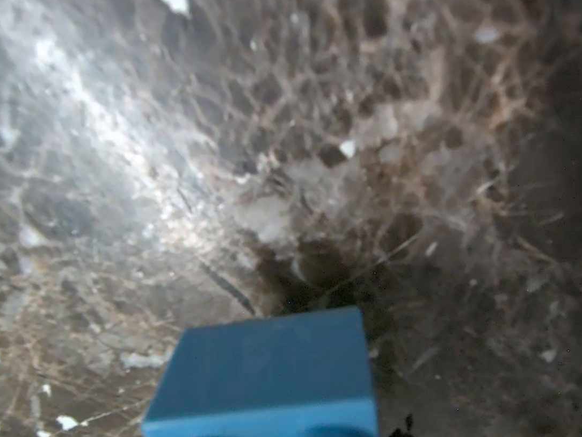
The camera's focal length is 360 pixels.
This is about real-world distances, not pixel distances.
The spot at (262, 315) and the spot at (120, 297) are 3 cm apart.
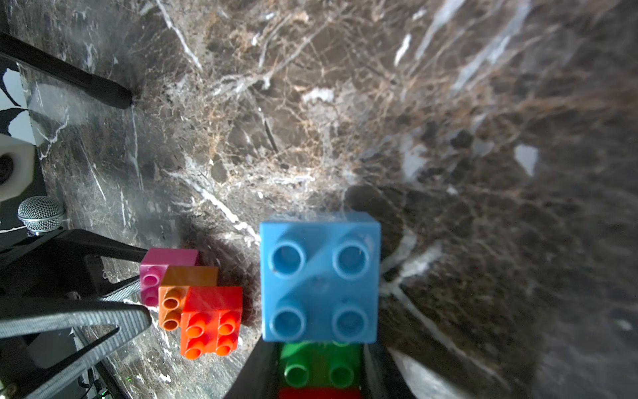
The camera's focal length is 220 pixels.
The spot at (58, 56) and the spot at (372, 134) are 42 cm apart.
